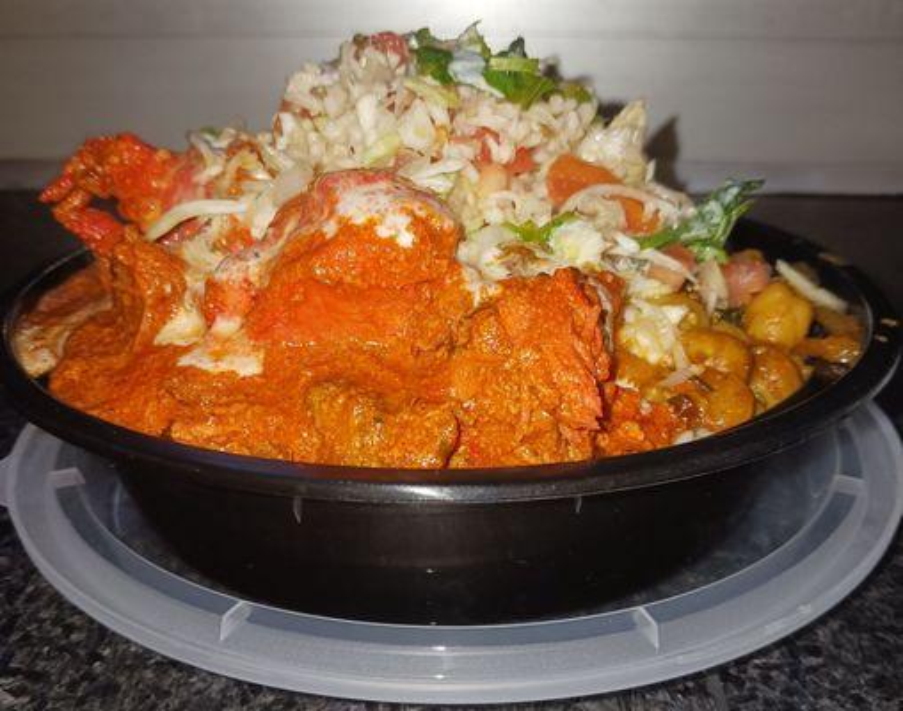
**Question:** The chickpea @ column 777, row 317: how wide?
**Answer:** Just about 0.5 in.

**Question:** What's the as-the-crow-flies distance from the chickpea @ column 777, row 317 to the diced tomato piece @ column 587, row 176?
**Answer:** Around 1.9 in, point to point.

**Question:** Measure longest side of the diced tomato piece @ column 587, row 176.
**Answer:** I'd put the diced tomato piece @ column 587, row 176 at 1.0 in.

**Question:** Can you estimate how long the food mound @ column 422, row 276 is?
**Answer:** About 5.9 in, I think.

